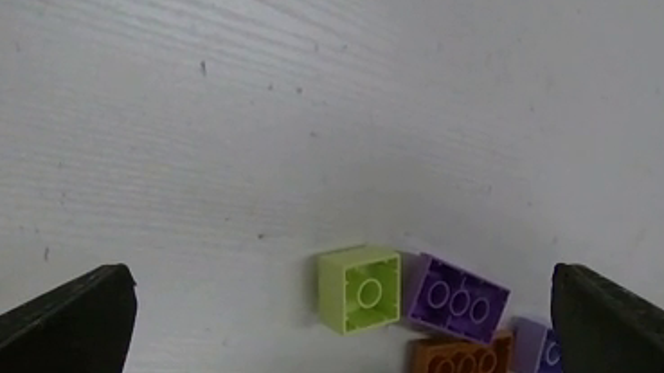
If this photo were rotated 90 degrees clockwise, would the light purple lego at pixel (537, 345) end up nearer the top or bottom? bottom
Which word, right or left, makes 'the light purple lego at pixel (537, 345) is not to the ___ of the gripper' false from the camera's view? right
